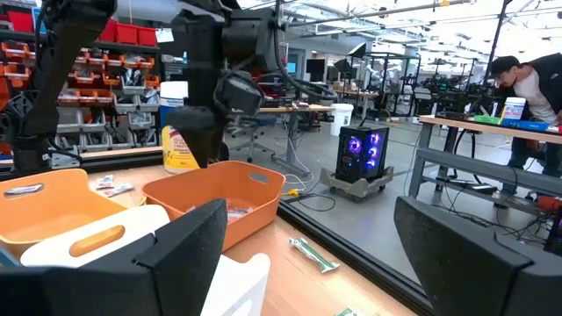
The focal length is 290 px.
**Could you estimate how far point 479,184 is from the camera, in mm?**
Roughly 2424 millimeters.

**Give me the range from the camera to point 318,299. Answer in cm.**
Roughly 32.9 centimeters.

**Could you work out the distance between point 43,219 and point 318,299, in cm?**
Roughly 43.8 centimeters.

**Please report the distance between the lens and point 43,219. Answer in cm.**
Roughly 44.3 centimeters.

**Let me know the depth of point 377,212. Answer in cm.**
Roughly 232.8 centimeters.

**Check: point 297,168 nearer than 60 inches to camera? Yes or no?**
No.

